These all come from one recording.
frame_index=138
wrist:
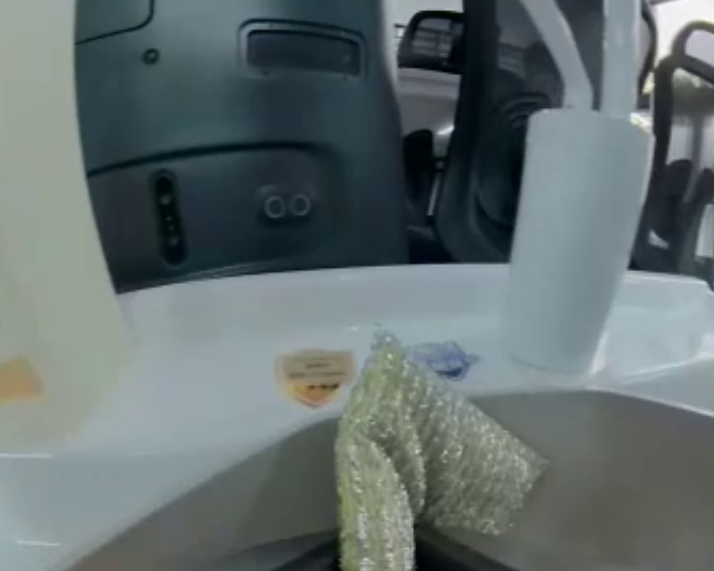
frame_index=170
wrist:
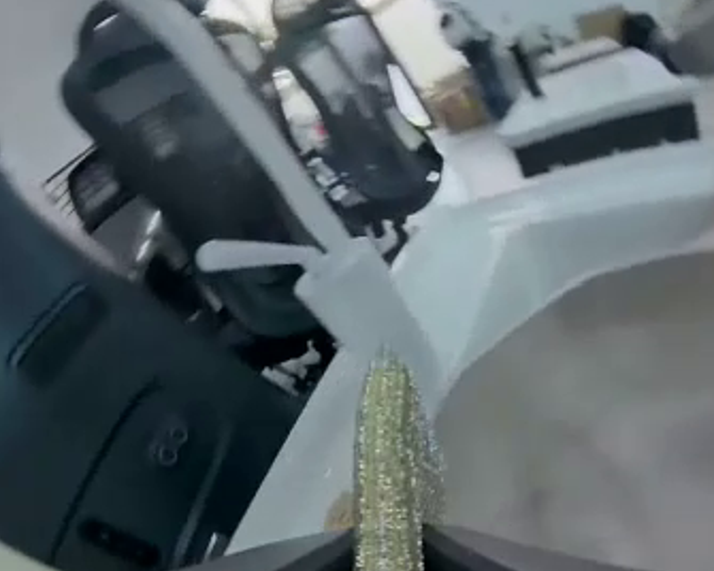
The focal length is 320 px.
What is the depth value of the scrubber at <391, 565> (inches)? 2.5
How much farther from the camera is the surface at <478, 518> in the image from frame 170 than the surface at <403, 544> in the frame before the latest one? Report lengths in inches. 3.8
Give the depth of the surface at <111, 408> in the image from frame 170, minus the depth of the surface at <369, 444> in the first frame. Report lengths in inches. 7.1
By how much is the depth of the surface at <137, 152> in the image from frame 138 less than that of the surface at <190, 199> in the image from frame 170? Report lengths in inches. 10.8
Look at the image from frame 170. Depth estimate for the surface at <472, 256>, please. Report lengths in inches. 13.1
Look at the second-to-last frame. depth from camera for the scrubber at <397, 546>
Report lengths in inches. 2.6
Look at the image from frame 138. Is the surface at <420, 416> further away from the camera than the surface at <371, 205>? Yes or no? No.
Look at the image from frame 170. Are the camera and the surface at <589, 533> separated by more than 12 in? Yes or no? No.
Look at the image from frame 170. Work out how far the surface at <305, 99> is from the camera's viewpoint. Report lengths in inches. 37.0
